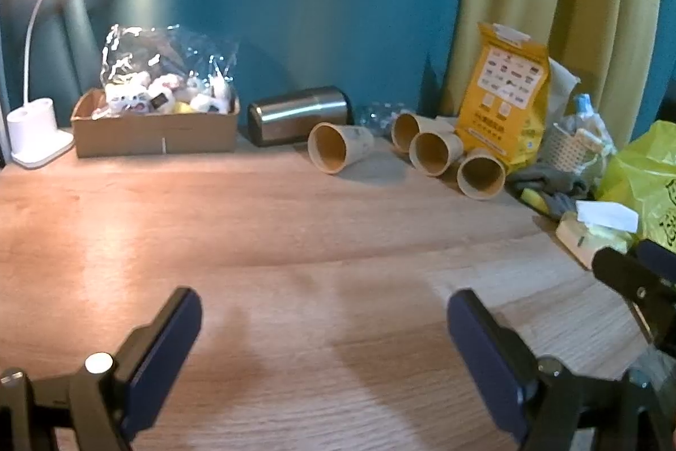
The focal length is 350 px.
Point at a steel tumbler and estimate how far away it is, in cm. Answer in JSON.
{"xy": [301, 116], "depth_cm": 53.2}
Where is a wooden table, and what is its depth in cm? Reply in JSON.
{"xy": [211, 243], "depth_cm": 34.8}
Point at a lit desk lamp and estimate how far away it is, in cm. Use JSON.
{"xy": [41, 118], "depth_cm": 39.5}
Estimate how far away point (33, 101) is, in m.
0.415
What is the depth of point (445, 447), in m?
0.201
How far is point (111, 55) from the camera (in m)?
0.413
